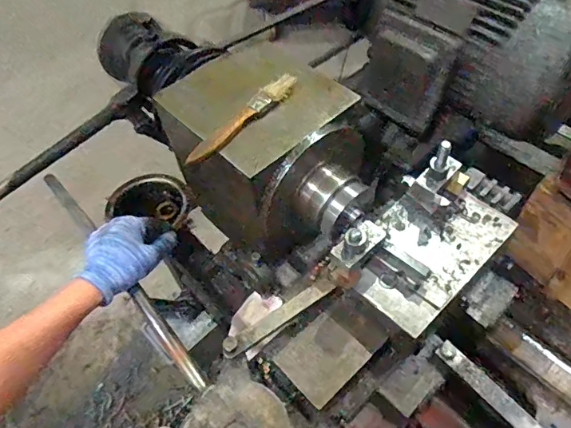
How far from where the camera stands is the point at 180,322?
0.714 meters

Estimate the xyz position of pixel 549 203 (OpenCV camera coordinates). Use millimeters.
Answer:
(317, -13, 545)

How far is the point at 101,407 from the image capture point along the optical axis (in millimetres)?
1285

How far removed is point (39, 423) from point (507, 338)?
132.2cm

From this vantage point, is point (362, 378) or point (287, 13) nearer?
point (362, 378)

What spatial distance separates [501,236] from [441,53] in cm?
24.7

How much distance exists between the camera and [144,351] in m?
1.351

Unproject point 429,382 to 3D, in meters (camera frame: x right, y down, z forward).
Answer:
(0.142, 0.167, 0.447)

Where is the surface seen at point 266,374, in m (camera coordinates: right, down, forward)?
(-0.019, 0.162, 0.458)

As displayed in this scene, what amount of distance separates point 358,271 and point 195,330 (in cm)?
34.7

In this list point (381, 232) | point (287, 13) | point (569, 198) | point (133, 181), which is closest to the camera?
point (381, 232)

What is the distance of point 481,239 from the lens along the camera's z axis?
0.476 metres

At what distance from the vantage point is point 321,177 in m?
0.466

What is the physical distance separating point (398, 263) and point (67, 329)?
0.354 m

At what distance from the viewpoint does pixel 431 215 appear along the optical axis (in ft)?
1.621

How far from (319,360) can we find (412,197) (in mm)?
206

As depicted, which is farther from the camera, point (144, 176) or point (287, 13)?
point (144, 176)

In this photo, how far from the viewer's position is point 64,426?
1279 mm

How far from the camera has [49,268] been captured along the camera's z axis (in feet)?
2.236

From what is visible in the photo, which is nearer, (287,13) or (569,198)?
(569,198)

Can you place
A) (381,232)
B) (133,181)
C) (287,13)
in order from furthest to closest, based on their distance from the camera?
(133,181)
(287,13)
(381,232)

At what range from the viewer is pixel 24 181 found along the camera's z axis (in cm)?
58.0

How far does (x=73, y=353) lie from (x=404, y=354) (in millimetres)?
1274
